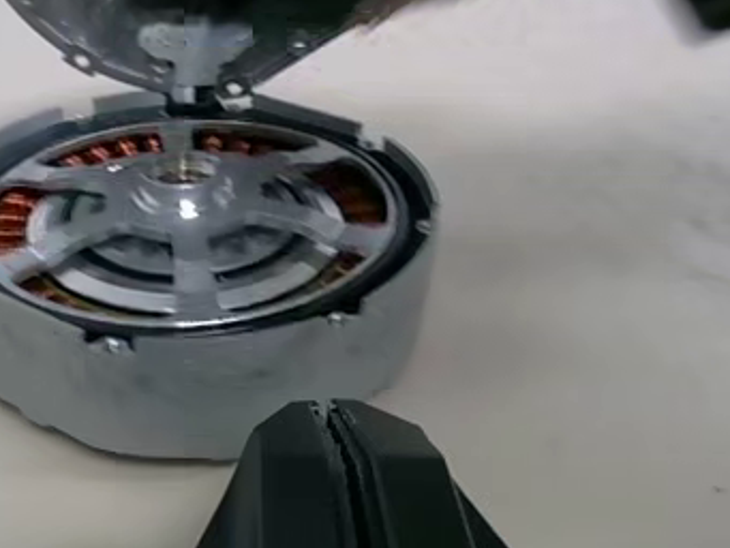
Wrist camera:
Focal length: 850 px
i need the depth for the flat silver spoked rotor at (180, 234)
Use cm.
15.6 cm
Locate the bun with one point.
Not in this picture
